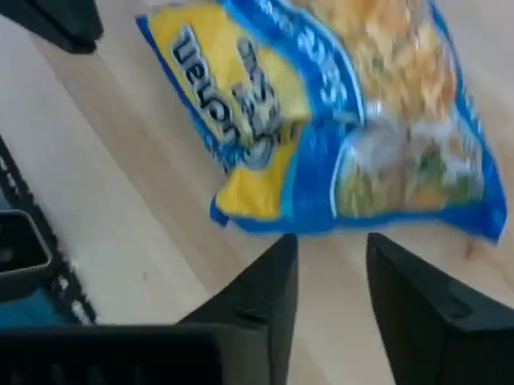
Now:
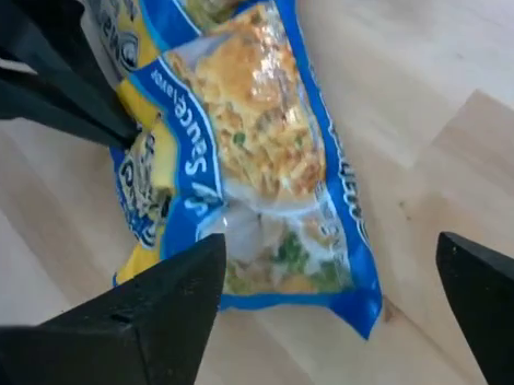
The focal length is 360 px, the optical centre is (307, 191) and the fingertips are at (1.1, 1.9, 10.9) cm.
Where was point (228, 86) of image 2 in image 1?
[358, 12]
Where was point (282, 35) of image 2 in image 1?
out of view
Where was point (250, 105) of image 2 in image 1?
[384, 32]
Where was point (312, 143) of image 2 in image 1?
[446, 65]
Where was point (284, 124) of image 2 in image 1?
[419, 48]
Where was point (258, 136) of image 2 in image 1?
[396, 60]
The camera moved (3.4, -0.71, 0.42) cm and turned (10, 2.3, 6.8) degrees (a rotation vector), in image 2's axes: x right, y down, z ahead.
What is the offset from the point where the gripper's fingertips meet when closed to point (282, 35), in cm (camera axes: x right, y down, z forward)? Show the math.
Match in image 1: out of view, so can't triangulate
Depth by eye ≈ 14.8 cm
Right of the camera = (x − centre x) × depth / focal length = (282 − 307) × 14.8 / 360 = -1.0 cm
Down from the camera = (y − centre y) × depth / focal length = (35 − 191) × 14.8 / 360 = -6.4 cm
Offset = (right, down, depth) − fingertips = (-1.0, -6.4, 14.8) − (1.1, 1.9, 10.9) = (-2.1, -8.3, 3.9) cm
Between the fingers? no
